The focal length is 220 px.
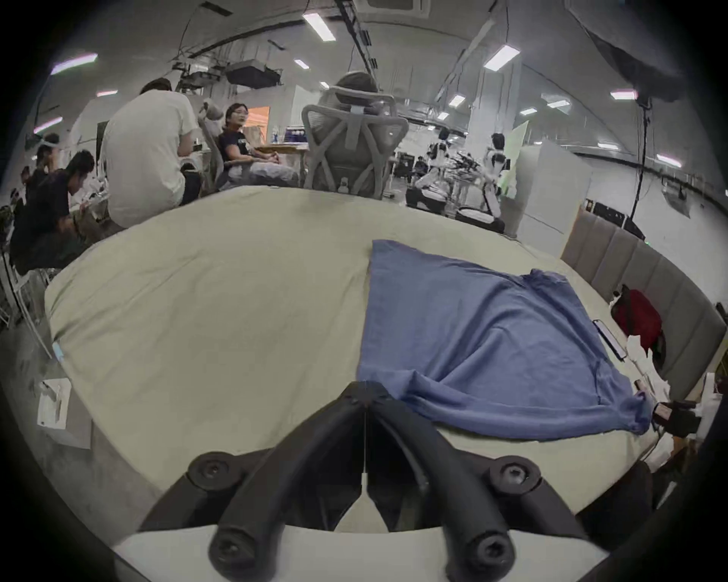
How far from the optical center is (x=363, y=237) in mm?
536

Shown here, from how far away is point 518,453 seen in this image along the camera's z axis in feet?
0.45

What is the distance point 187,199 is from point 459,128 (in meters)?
7.75

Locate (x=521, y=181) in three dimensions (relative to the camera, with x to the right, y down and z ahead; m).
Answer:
(2.450, -1.728, 2.504)

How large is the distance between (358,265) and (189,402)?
0.34 metres

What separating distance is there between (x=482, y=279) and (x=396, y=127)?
2.822 ft

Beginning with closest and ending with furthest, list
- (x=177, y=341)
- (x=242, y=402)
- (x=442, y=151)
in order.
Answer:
(x=242, y=402), (x=177, y=341), (x=442, y=151)

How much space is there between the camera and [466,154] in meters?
2.23

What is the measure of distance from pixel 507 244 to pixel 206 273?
107.4cm

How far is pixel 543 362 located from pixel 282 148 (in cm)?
203.1

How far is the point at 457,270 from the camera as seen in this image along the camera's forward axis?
1.446 feet

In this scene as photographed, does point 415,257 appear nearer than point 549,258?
Yes

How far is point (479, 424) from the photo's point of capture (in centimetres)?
16.2

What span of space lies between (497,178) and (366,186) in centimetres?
225.7

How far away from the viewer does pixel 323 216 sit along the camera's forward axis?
64.6 centimetres

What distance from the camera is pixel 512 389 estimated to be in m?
0.20

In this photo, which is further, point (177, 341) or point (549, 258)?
point (549, 258)

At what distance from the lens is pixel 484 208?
2.84 meters

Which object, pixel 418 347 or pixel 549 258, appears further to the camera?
pixel 549 258

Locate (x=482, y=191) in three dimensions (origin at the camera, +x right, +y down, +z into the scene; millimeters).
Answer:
(1656, -1417, 2540)

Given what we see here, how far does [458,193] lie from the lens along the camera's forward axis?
3.45m

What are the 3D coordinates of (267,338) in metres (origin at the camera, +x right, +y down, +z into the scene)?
(-0.110, 0.054, 0.226)

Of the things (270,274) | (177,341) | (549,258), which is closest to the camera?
(177,341)
